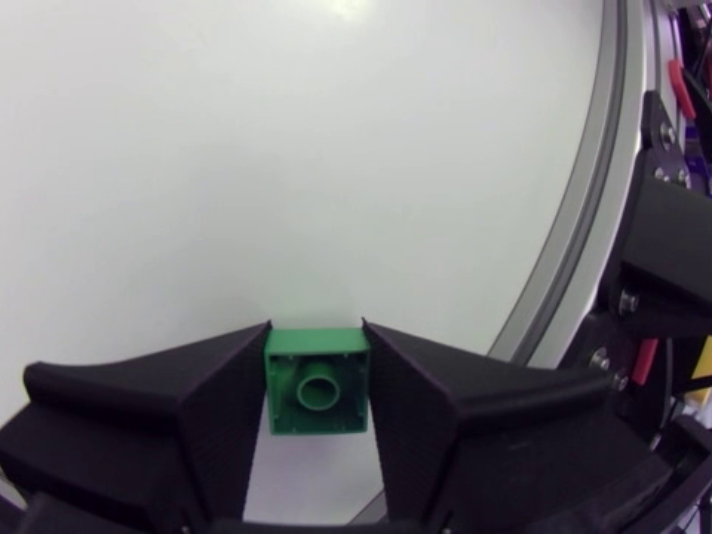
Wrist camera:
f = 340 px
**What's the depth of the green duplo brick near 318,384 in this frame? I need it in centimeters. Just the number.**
10.6

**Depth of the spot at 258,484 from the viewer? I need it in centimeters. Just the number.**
13.0

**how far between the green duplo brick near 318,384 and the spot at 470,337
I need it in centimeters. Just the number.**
7.4

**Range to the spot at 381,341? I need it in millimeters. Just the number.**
86

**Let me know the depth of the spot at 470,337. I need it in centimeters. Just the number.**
14.3

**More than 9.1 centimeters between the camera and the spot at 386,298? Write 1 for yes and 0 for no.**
1

